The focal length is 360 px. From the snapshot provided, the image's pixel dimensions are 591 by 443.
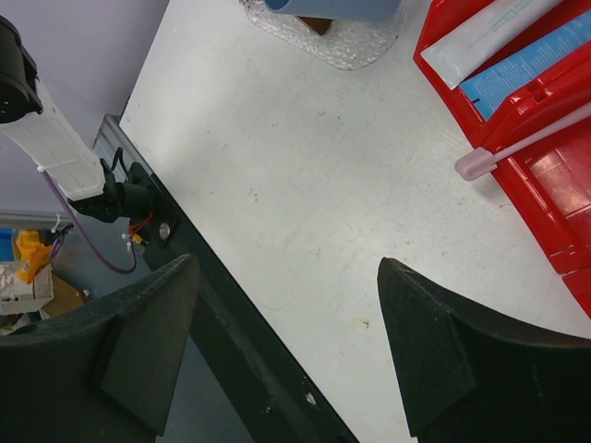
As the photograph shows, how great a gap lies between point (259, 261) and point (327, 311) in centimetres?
12.6

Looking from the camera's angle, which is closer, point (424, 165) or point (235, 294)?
point (424, 165)

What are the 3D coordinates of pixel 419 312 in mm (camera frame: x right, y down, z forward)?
(35, 26, 101)

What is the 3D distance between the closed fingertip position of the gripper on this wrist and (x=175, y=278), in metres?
0.046

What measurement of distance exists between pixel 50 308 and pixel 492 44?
102.4cm

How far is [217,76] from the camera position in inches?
23.65

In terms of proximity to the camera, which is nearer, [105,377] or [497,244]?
[105,377]

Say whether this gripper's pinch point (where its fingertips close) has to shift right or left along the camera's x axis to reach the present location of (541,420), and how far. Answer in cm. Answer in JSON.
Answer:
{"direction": "right", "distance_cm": 4.2}

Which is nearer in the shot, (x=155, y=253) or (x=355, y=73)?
(x=355, y=73)

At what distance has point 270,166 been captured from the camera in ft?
1.684

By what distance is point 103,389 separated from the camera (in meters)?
0.075

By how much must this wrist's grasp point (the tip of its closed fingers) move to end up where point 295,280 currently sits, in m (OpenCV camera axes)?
(0.005, 0.059, 0.323)

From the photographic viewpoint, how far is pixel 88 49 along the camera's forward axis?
729 mm

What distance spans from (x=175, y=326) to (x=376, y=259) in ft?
1.028

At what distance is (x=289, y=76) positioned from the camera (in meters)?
0.503

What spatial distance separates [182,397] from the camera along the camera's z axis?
0.598 meters

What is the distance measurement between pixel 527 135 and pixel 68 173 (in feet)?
1.779

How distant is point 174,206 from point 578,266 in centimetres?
56.7

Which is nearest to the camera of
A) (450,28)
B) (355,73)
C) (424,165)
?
(450,28)

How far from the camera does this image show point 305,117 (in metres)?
0.482

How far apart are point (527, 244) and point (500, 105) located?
4.98 inches

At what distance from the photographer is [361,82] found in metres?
0.433

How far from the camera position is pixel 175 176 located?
0.652 meters

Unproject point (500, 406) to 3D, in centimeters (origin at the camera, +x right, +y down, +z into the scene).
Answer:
(3.6, 3.3, 6.3)

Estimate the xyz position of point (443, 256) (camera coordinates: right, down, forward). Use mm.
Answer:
(150, 36, 362)

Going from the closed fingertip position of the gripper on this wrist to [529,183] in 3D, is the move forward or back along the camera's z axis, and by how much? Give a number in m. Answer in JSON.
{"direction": "forward", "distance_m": 0.135}

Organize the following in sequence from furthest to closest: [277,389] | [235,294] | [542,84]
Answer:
1. [235,294]
2. [277,389]
3. [542,84]
